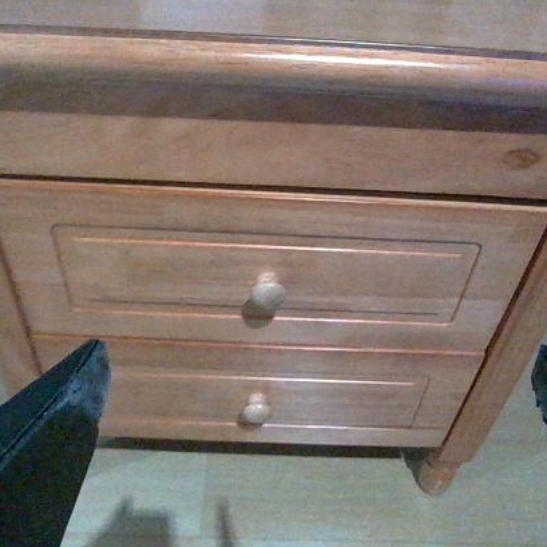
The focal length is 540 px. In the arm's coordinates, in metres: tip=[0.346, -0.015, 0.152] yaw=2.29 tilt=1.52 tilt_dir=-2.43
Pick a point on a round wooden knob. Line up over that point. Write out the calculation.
Round wooden knob: at (269, 293)
Where the gripper would land: below the image
Error right in the image ≈ -0.001 m
Error up in the image ≈ 0.225 m
Image right, in the arm's axes = (cos(yaw), sin(yaw)) = (cos(2.29), sin(2.29)) = (-0.659, 0.752)
Image up, in the arm's axes = (-sin(yaw), cos(yaw)) = (-0.752, -0.659)
Move = error right × image right + error up × image up = -0.001 × (-0.659, 0.752) + 0.225 × (-0.752, -0.659) = (-0.169, -0.149) m
Goal = tip + move = (0.346, -0.015) + (-0.169, -0.149) = (0.177, -0.164) m
Distance to move = √((-0.169)² + (-0.149)²) = 0.225 m
Already lined up (within 0.02 m)? 0.225 ≥ 0.02, so no
